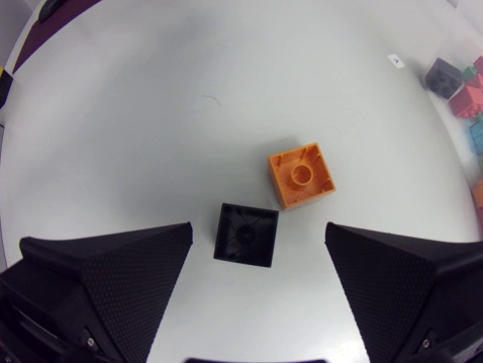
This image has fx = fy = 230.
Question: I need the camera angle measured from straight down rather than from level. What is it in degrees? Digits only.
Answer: 15

